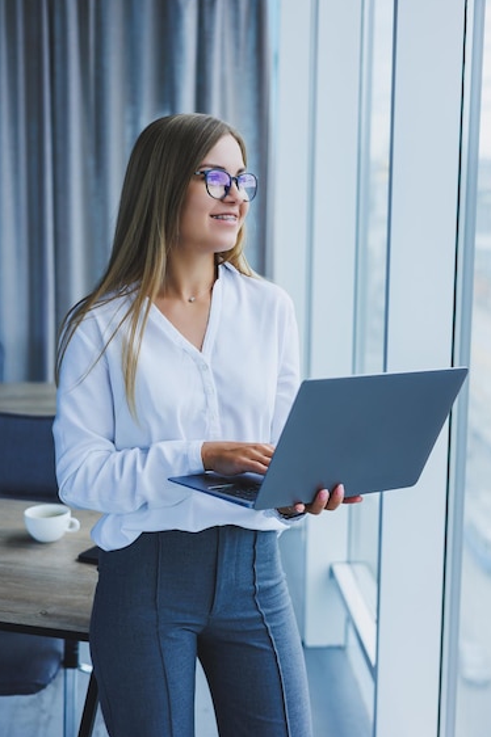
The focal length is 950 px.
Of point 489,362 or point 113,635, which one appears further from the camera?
point 489,362

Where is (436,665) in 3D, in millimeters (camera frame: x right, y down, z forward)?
(412, 641, 2068)

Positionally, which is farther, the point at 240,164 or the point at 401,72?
the point at 401,72

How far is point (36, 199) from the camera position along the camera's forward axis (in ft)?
14.8

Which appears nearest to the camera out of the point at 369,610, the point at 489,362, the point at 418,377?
the point at 418,377

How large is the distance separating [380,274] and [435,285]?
3.35 ft

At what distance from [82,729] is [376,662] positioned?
2.32ft

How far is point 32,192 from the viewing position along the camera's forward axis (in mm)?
4504

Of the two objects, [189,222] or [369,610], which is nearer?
[189,222]

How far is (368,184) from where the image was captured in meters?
3.05

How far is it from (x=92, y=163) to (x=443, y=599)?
3.10 metres

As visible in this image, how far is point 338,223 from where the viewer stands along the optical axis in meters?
3.21

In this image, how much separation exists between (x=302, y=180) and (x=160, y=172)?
2560 mm

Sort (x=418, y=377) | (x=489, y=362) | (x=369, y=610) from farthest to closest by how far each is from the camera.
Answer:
(x=369, y=610)
(x=489, y=362)
(x=418, y=377)

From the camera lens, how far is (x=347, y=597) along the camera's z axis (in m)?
2.93

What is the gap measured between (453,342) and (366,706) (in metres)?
1.36

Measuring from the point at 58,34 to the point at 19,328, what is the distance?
138 centimetres

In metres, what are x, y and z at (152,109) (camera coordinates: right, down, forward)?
(-0.44, -1.22, 4.49)

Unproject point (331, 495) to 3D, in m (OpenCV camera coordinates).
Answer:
(0.12, 0.17, 1.32)

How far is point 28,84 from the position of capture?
4426mm

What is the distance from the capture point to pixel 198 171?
1.43 m

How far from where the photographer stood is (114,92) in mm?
4419

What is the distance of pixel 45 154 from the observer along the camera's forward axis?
4404 mm
